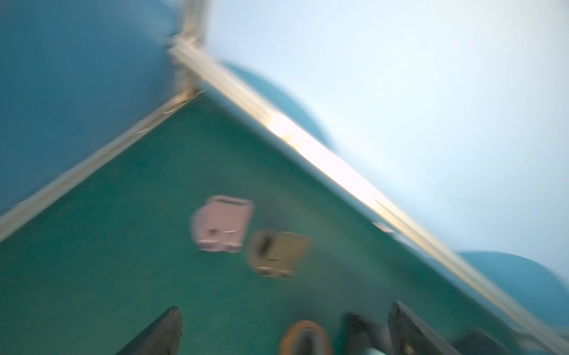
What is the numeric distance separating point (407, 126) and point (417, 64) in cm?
9.4

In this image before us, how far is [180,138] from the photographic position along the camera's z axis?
403 millimetres

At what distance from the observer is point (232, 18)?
1.243 feet

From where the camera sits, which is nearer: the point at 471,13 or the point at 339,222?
the point at 471,13

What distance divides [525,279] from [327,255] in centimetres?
48.0

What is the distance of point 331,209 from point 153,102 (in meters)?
0.434

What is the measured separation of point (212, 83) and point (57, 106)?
0.713 ft

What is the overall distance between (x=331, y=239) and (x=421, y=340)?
395mm

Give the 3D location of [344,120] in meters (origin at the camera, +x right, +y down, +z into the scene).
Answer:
(0.119, -0.102, 0.418)

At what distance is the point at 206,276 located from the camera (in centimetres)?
31.0

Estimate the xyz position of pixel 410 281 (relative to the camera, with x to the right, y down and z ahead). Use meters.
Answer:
(0.317, 0.245, 0.501)

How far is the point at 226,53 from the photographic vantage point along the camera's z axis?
0.423 metres

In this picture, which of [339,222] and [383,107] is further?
[339,222]

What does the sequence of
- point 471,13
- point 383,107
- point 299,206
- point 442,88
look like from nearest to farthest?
point 471,13, point 442,88, point 383,107, point 299,206

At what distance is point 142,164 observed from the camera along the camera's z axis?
34.8cm

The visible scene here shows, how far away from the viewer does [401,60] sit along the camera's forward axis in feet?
1.057

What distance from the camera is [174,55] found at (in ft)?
1.273

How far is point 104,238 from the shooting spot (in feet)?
0.914

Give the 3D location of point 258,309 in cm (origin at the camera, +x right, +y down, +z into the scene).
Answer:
(-4.3, 19.9, 32.0)

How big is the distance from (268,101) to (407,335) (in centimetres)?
42.1

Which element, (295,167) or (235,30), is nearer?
(235,30)

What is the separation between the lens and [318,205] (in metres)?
0.479

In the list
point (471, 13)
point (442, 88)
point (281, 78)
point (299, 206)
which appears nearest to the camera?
point (471, 13)
